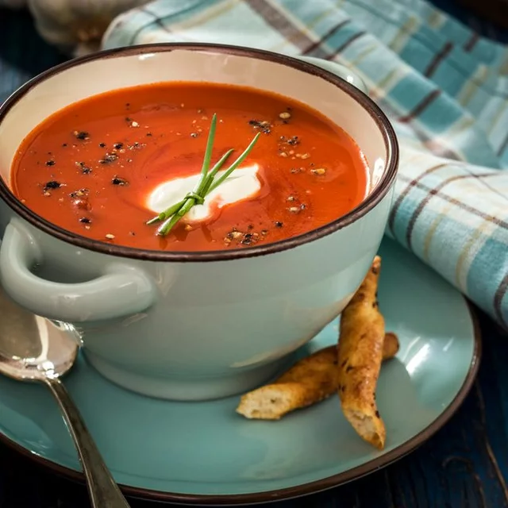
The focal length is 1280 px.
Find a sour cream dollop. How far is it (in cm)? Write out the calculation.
Position in the image: (213, 200)
Opposite edges: (146, 203), (260, 182)
Size in the image = sqrt((260 - 146)^2 + (203 - 182)^2) = 116 px
True size ≈ 3.8 cm
Distance = focal length * true size / size in the image = 1280 * 3.8 / 116 = 41.9 cm
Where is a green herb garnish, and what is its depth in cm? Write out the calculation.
Position in the image: (201, 185)
Opposite edges: (158, 234), (258, 132)
Size in the image = sqrt((258 - 158)^2 + (234 - 132)^2) = 143 px
True size ≈ 4.4 cm
Distance = focal length * true size / size in the image = 1280 * 4.4 / 143 = 39.4 cm
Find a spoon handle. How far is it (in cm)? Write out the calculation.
Position in the image: (87, 452)
Opposite edges: (52, 378), (113, 506)
Size in the image = sqrt((113 - 52)^2 + (506 - 378)^2) = 142 px
True size ≈ 4.2 cm
Distance = focal length * true size / size in the image = 1280 * 4.2 / 142 = 37.9 cm
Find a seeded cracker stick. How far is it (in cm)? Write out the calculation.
Position in the image: (362, 359)
Opposite edges: (362, 436), (376, 255)
Size in the image = sqrt((376 - 362)^2 + (436 - 255)^2) = 182 px
True size ≈ 5.8 cm
Distance = focal length * true size / size in the image = 1280 * 5.8 / 182 = 40.8 cm
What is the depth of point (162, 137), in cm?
44.5
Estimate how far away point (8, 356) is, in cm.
42.1
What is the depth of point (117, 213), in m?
0.401
